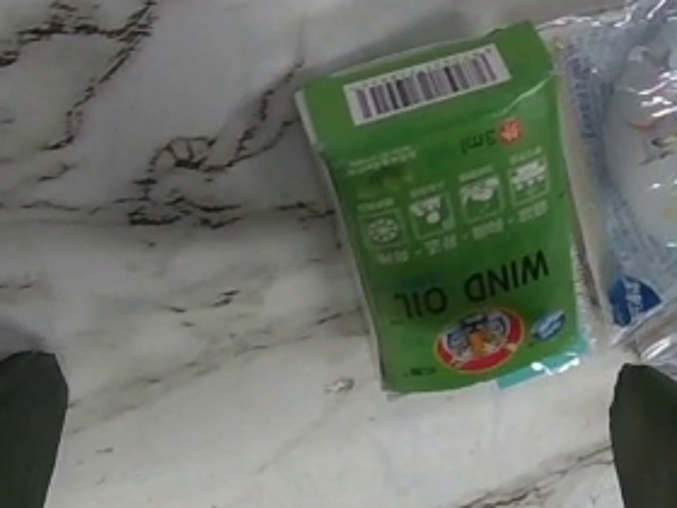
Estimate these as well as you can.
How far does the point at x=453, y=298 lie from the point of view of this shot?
The depth is 5.9 inches.
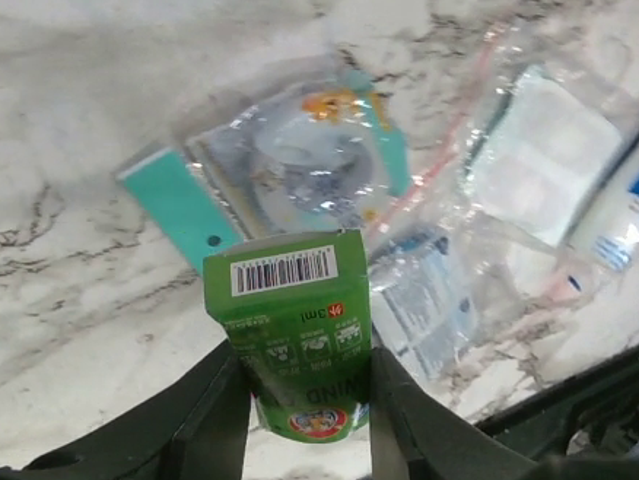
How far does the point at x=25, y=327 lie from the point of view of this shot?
The depth is 7.6 inches.
